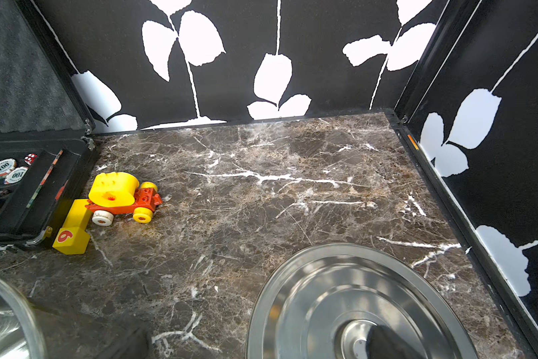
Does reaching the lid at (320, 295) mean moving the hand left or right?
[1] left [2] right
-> 2
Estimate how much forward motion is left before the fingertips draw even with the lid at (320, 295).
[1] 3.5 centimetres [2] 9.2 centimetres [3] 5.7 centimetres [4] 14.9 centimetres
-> 4
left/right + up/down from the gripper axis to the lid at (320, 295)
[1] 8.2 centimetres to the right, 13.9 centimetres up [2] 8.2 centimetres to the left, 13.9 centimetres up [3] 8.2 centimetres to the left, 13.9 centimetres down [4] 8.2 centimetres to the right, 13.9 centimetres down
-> 4
